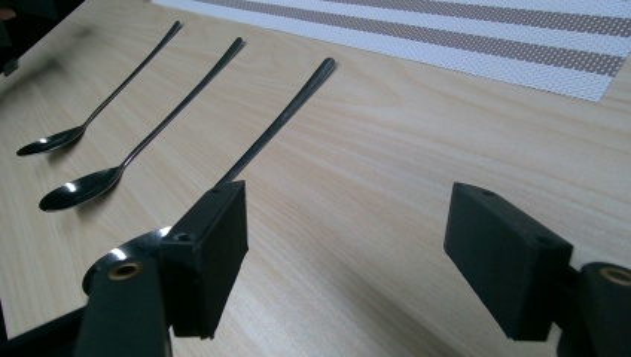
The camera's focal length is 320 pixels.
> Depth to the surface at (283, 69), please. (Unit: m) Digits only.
0.219
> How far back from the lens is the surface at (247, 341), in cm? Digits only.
13.4
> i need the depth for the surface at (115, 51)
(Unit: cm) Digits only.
35.4
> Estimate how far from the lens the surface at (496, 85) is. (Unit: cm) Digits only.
15.0
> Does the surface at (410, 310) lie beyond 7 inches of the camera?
no
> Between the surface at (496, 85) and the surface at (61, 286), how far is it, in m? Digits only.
0.266
